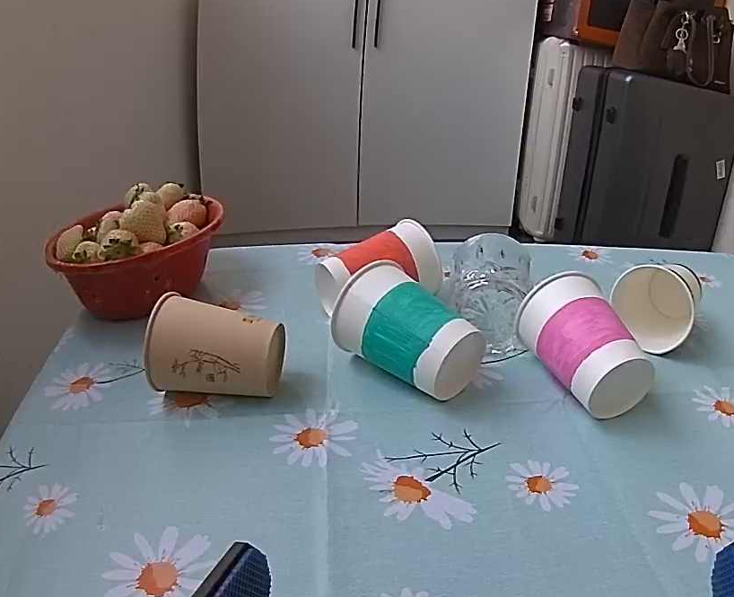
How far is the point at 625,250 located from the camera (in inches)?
25.03

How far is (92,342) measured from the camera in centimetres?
46.4

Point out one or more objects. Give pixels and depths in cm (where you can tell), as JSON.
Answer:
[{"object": "white cupboard", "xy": [376, 10], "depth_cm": 149.4}, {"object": "red-sleeved cup", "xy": [374, 250]}, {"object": "pink-sleeved cup", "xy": [587, 355], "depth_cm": 33.8}, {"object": "daisy tablecloth", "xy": [403, 477], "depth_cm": 31.1}, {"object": "brown paper cup", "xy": [214, 357], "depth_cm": 35.6}, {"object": "green-sleeved cup", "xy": [407, 342], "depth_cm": 36.2}]

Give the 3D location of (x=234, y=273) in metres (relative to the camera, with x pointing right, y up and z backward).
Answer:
(-0.140, 0.029, -0.576)

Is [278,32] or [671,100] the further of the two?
[278,32]

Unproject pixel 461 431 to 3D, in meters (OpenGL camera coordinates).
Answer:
(0.060, -0.085, -0.346)

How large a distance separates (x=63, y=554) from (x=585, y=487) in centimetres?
31.1

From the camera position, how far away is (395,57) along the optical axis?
1560mm

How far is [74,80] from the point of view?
901mm

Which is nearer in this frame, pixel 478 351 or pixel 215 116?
pixel 478 351

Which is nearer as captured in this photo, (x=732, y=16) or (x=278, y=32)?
(x=732, y=16)

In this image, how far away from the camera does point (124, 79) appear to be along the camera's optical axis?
1.13m

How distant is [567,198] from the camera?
4.751 feet

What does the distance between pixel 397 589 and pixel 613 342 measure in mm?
209

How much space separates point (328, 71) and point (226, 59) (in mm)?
316

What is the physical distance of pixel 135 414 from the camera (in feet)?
1.22

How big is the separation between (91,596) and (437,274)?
362 mm

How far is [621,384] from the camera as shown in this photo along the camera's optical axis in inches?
13.01
